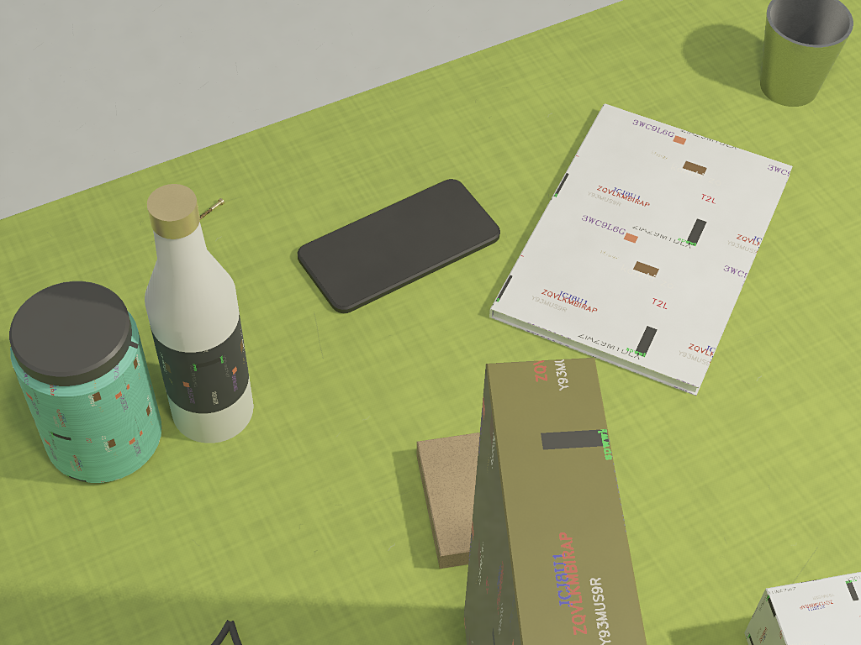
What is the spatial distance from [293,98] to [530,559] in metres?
1.866

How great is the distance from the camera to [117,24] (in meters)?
2.514

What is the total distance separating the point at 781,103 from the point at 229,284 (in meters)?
0.568

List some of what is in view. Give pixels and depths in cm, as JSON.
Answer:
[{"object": "cup", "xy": [795, 61], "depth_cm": 118.2}, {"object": "bottle", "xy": [195, 323], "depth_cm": 90.4}]

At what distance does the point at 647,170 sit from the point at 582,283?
135 millimetres

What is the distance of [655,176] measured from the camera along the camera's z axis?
1.165 meters

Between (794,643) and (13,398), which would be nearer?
(794,643)

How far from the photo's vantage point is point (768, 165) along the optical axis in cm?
117.4

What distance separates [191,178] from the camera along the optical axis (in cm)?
117.0

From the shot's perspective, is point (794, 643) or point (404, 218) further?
point (404, 218)

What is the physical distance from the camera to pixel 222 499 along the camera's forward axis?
38.98 inches

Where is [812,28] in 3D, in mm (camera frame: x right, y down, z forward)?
(335, -258, 1226)

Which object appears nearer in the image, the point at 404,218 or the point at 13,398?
the point at 13,398

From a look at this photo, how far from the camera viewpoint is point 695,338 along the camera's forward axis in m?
1.066

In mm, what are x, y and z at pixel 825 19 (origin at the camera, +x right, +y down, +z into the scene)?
(343, -263, 1213)

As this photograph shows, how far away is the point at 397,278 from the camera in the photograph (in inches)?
43.32

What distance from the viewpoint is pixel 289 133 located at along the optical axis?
120.3cm

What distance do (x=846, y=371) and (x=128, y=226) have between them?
1.900 ft
